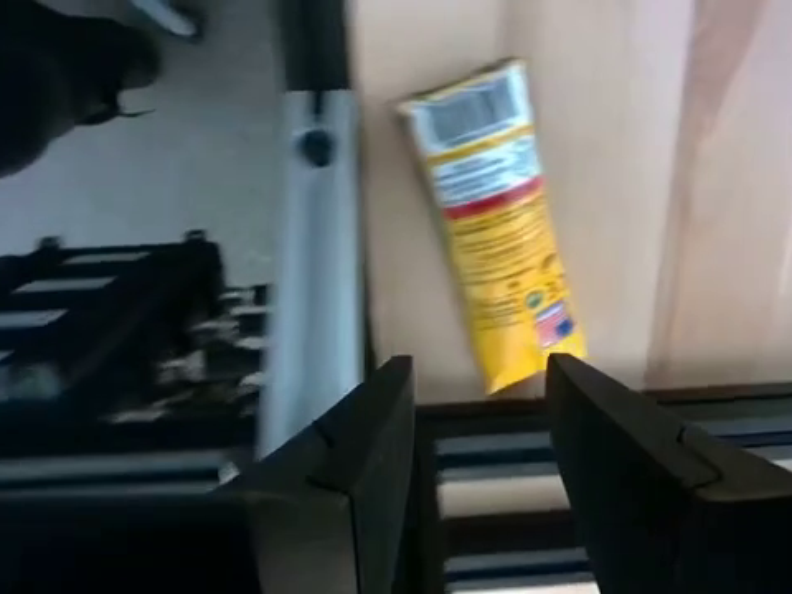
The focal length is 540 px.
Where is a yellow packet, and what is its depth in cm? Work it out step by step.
Location: (484, 223)
Opposite edges: (444, 244), (548, 212)
Apparent size = sqrt((548 - 444)^2 + (244 - 212)^2) = 109 px
True size ≈ 3.3 cm
Depth = focal length * true size / apparent size = 540 * 3.3 / 109 = 16.3 cm
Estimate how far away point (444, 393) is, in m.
0.20
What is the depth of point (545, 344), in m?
0.18
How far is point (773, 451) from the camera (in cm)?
20.4
